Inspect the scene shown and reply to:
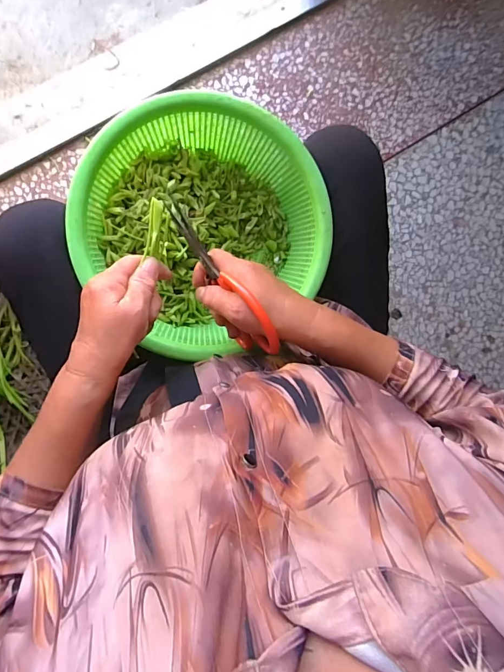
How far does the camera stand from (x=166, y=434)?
30.2 cm

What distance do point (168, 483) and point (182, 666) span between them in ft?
0.33

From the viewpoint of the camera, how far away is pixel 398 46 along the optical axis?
2.841 feet

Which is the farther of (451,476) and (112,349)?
(112,349)

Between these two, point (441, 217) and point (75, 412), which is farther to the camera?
point (441, 217)

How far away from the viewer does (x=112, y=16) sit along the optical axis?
2.556ft

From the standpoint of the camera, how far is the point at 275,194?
0.51 meters

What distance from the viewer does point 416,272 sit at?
0.95 metres

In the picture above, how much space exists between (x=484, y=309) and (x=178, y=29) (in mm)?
957

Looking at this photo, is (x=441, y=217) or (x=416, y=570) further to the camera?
(x=441, y=217)

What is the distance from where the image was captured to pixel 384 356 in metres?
0.38

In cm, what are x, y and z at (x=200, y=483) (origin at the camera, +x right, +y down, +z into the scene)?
(-3.4, 9.6, 26.4)

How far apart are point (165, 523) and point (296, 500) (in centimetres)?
8.1

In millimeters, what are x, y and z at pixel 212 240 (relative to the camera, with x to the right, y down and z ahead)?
(-50, -120, 490)

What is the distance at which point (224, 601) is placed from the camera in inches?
8.06

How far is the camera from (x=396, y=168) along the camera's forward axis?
2.980 feet

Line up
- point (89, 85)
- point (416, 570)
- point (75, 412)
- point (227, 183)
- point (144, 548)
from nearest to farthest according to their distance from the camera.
point (416, 570), point (144, 548), point (75, 412), point (227, 183), point (89, 85)

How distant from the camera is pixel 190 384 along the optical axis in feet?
1.31

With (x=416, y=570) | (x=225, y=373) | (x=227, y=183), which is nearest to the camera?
(x=416, y=570)

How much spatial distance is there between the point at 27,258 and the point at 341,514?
380 millimetres

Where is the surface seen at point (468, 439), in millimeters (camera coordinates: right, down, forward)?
(173, 82, 319)

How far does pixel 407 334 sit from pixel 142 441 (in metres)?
0.81

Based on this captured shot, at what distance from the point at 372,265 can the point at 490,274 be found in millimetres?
666
